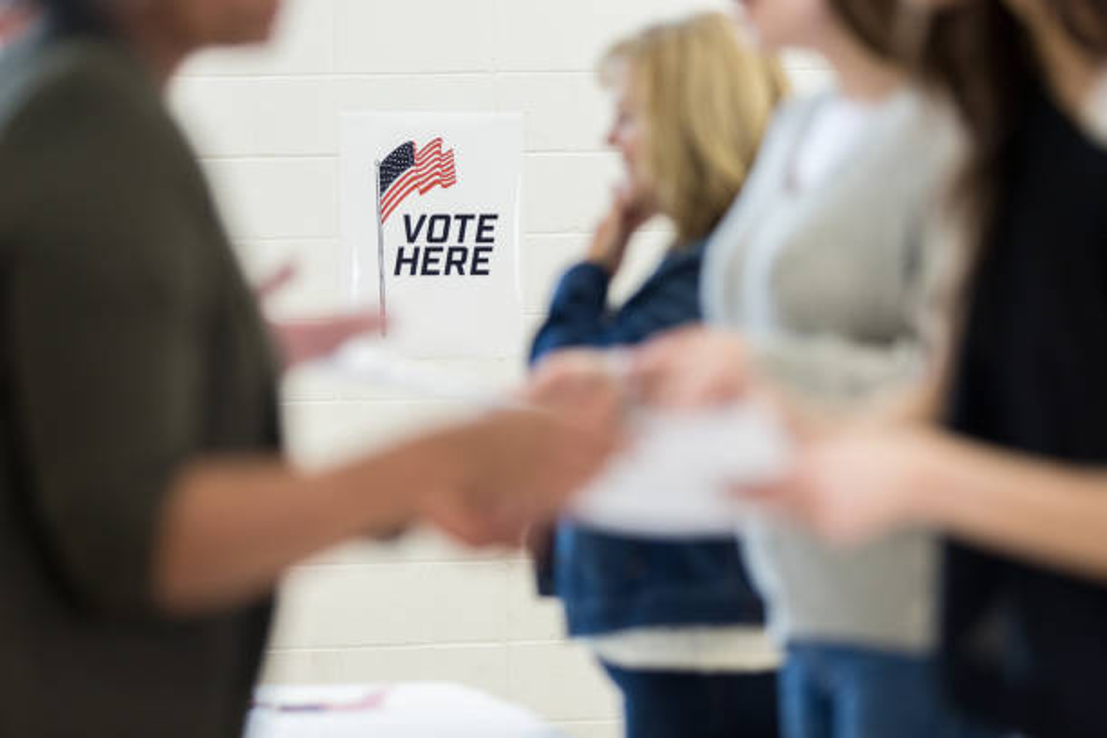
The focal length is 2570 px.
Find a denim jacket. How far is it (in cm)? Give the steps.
Position in the image: (628, 561)
Endpoints: (599, 268), (650, 626)
Size in pixels = sqrt((650 - 599)**2 + (626 - 268)**2) = 362 px
Real size ~ 49.6 cm
Distance from the camera = focal length * real size / size in pixels = 2570 * 49.6 / 362 = 352.1 cm
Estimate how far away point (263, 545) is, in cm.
198.8
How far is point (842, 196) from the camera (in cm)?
254.9
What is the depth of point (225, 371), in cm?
210.8
